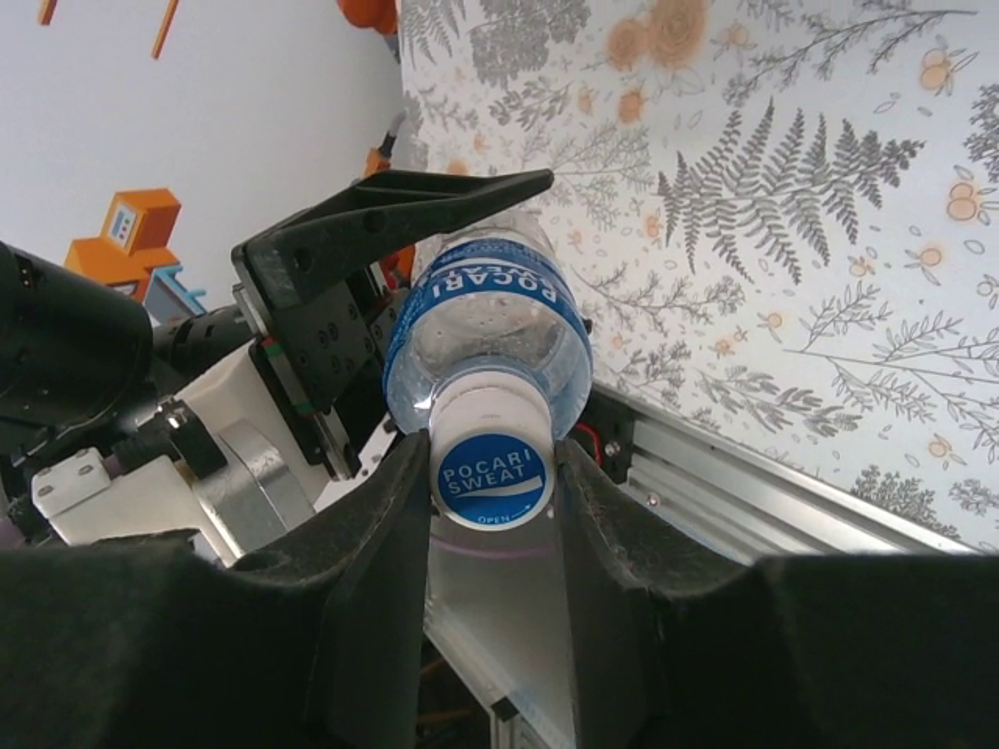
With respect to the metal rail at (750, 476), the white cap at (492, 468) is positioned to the left in the frame.
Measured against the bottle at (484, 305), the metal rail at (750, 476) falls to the right in the image.
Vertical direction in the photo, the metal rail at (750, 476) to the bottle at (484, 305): up.
